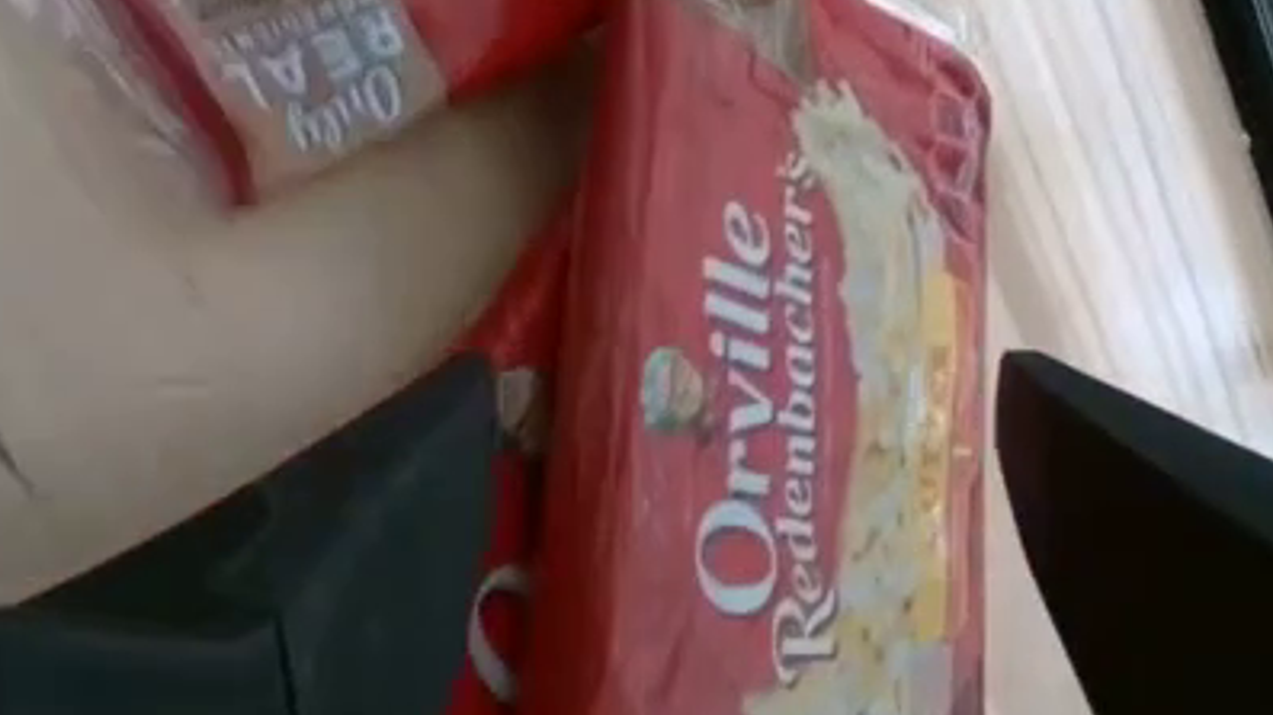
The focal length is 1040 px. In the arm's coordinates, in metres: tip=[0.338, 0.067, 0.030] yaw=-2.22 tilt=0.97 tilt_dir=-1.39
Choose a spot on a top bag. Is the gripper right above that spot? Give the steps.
Top bag: at (816, 367)
Going straight down, the gripper lands at: (633, 403)
Offset right in the picture ≈ 0.036 m
Offset up in the picture ≈ 0.009 m
Picture right, in the arm's axes = (cos(yaw), sin(yaw)) = (cos(-2.22), sin(-2.22)) = (-0.605, -0.797)
Picture up, in the arm's axes = (-sin(yaw), cos(yaw)) = (0.797, -0.605)
Move = offset right × picture right + offset up × picture up = 0.036 × (-0.605, -0.797) + 0.009 × (0.797, -0.605) = (-0.015, -0.034) m
Target = tip + move = (0.338, 0.067) + (-0.015, -0.034) = (0.323, 0.033) m
Distance to move = √((-0.015)² + (-0.034)²) = 0.037 m
Lined up (within 0.02 m)? 0.037 ≥ 0.02, so no
